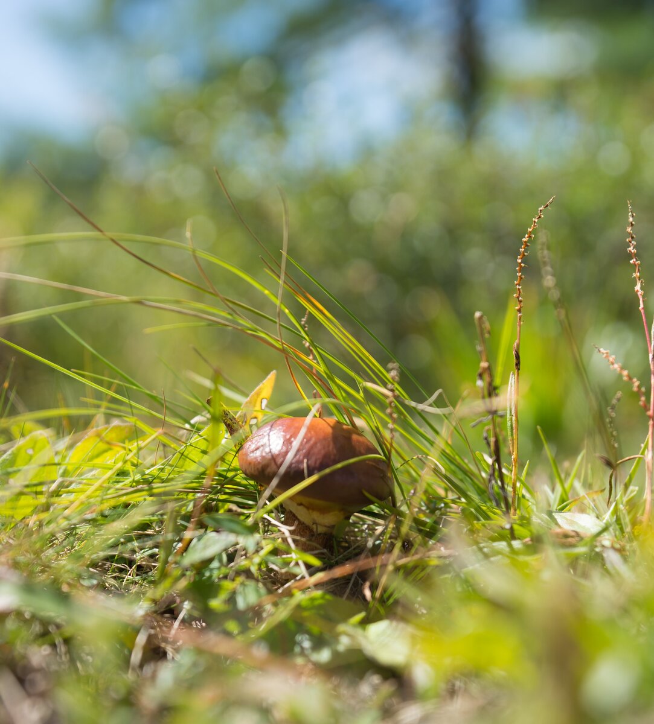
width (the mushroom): 58 millimetres
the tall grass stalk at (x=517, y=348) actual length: 132 millimetres
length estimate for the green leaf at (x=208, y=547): 24 millimetres
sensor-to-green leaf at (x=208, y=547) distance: 357 millimetres
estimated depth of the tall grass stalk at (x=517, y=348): 393 millimetres
